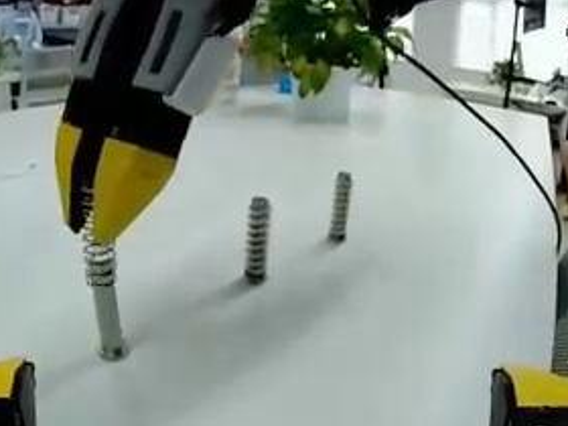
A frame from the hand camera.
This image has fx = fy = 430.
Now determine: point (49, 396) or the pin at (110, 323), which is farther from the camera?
pin at (110, 323)
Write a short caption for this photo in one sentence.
A yellow-tipped gripper holds a spring at a post on a white table, with two more spring-wrapped posts nearby.
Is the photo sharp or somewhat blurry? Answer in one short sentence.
The photo is somewhat blurry, with little fine detail.
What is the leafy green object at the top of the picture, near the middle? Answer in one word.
Plant
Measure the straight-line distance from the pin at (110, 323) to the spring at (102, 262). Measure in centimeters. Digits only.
3.6
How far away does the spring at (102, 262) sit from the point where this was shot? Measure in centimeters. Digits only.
18.5
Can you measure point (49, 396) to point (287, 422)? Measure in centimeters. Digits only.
11.2
